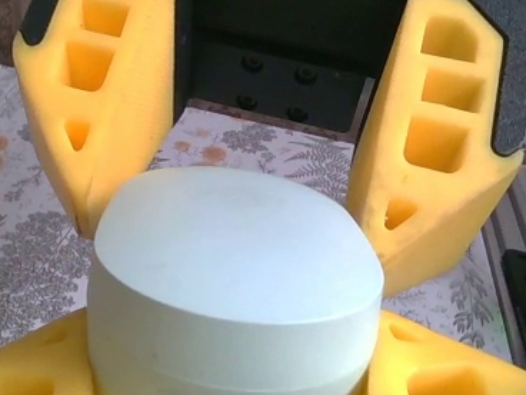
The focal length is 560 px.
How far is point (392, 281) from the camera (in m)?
0.096
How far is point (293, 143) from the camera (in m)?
0.696
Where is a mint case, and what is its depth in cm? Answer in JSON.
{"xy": [235, 322], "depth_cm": 5.7}
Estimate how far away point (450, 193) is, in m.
0.095
